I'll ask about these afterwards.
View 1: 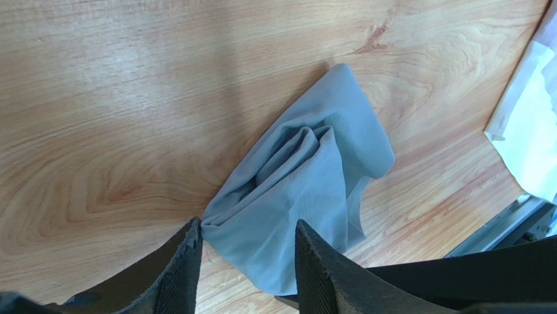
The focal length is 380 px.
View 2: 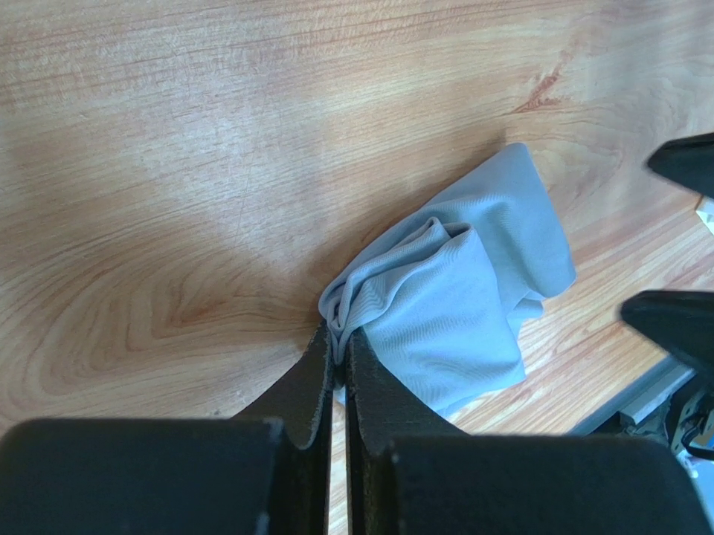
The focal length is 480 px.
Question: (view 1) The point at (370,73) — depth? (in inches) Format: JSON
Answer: {"answer_in": 7.7}

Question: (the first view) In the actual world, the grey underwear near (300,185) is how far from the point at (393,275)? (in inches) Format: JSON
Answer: {"answer_in": 2.3}

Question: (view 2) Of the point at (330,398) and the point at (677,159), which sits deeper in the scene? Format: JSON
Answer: {"answer": "point at (677,159)"}

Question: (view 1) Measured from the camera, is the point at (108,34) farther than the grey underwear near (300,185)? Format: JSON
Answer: {"answer": false}

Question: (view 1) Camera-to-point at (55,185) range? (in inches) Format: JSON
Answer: {"answer_in": 4.5}

